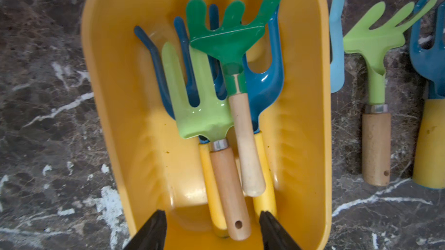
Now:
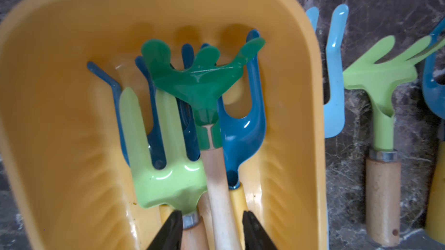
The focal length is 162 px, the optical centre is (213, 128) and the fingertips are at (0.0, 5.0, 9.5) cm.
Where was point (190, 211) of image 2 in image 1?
[220, 139]
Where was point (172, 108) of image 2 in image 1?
[203, 64]
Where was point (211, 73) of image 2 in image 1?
[237, 33]
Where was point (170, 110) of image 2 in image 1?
[202, 65]
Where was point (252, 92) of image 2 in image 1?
[271, 50]
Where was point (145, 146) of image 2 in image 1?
[182, 90]
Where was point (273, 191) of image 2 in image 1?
[286, 139]
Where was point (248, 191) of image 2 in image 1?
[266, 139]
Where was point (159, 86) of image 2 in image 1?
[194, 44]
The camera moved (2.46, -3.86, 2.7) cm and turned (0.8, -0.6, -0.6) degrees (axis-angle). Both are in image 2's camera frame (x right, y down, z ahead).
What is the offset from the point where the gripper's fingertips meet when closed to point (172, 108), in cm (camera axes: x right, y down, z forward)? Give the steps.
In image 1: (203, 64)
Lens distortion: small
Corrected for the turn = (203, 64) rotated by (-0.8, 0.6, 0.6) degrees = (205, 67)
Parallax in y = 67 - 108 = -41 px
Pixels from centre = 67 - 128 = -61 px
Depth = (focal length · move down - pixels from centre · move ahead) / parallax = (162 · (-3.86) - (-61) · 2.7) / (-41) = (-625.32 - (-164.7)) / (-41) = -460.62 / (-41) = 11.2 cm
Right of the camera = (x - centre x) · depth / focal length = (172 - 213) · 11.2 / 162 = -2.8 cm
Down from the camera = (y - centre y) · depth / focal length = (108 - 128) · 11.2 / 162 = -1.4 cm
From the fingertips = (right, down, depth) - fingertips = (-2.8, -1.4, 11.2) - (0.0, 5.0, 9.5) = (-2.8, -6.4, 1.7) cm
Between the fingers? no
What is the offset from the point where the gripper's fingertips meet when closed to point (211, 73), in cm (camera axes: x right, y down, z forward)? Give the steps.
In image 1: (237, 33)
Lens distortion: small, but non-square pixels can throw off triangulation
Depth ≈ 9.8 cm
Right of the camera ≈ -0.1 cm
Down from the camera ≈ -3.1 cm
From the fingertips = (right, down, depth) - fingertips = (-0.1, -3.1, 9.8) - (0.0, 5.0, 9.5) = (-0.1, -8.1, 0.3) cm
Between the fingers? no
